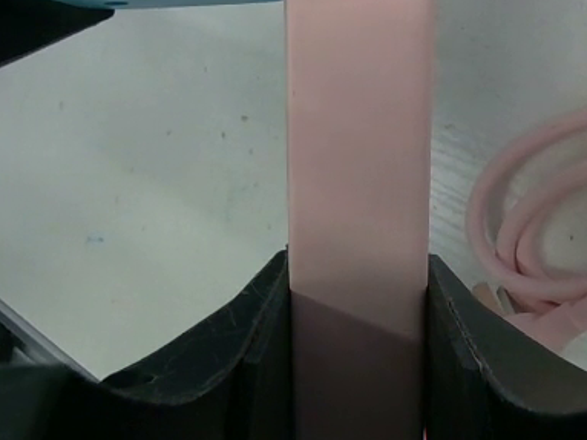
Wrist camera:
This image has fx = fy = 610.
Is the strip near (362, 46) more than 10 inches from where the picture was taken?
No
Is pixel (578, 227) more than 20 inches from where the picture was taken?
No
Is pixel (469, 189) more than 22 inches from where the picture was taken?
No
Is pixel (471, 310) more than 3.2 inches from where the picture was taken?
Yes
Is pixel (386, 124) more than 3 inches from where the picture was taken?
Yes
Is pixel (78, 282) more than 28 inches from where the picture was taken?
No
